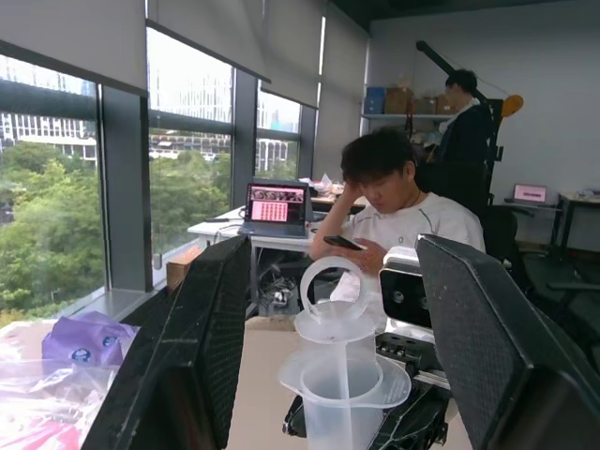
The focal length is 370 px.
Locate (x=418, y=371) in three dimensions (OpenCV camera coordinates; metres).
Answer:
(0.073, 0.083, 0.215)

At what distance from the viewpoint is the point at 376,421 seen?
0.531 feet

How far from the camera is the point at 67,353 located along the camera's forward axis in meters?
0.516

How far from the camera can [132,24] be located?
1.220 meters

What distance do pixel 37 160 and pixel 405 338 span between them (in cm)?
131.5

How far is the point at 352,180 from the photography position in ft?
3.617

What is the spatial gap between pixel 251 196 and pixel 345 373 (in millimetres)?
1571

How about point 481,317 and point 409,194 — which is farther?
point 409,194

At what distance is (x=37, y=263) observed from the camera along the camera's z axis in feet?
4.017

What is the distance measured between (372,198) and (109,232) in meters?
1.044

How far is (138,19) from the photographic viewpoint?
4.075 ft

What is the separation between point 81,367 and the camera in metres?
0.487

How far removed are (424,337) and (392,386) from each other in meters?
0.074

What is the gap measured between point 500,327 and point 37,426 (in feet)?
1.661

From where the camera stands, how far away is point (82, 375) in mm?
475

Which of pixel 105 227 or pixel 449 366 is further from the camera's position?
pixel 105 227

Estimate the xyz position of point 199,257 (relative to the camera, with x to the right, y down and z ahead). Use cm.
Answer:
(-2.1, 0.6, 8.2)

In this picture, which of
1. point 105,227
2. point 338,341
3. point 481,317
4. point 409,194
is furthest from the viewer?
point 105,227

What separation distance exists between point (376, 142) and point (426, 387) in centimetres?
93.7

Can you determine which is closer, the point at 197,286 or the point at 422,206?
the point at 197,286

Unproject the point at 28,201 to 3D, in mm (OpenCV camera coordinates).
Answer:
(-825, -86, 1165)

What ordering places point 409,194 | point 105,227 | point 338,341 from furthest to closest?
point 105,227, point 409,194, point 338,341

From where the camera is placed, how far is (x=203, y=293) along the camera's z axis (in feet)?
0.232
